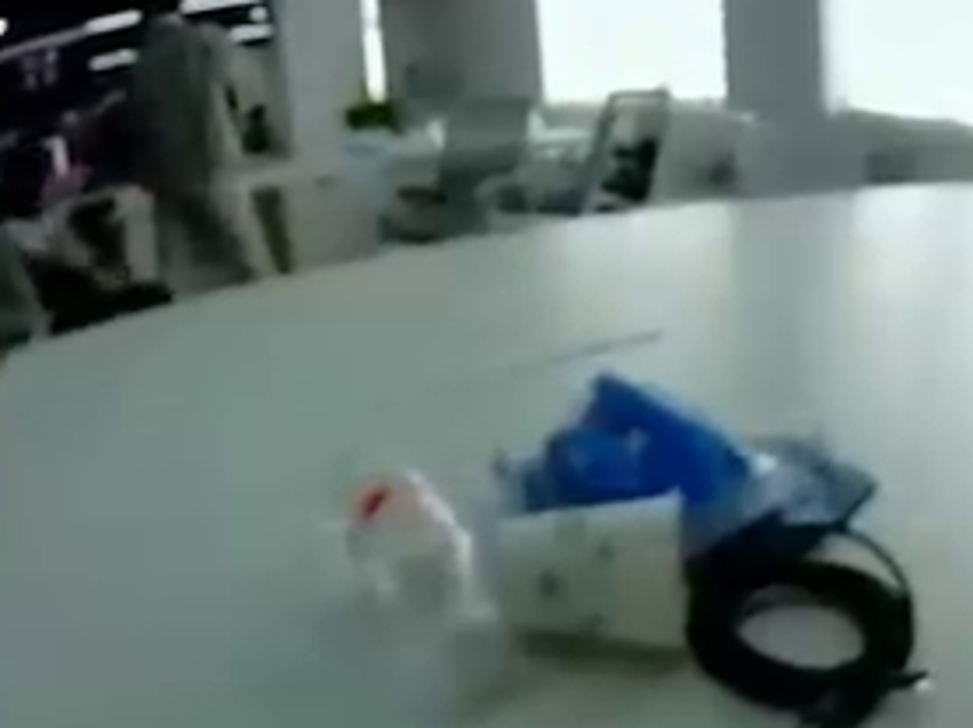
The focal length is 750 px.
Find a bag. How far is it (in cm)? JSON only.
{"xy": [656, 467], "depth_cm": 41.0}
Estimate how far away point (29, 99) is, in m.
2.314
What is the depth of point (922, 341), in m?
0.676
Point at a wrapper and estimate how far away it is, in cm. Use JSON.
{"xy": [407, 540], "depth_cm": 34.7}
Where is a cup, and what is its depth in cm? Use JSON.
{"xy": [596, 572], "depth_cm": 31.6}
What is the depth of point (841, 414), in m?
0.543
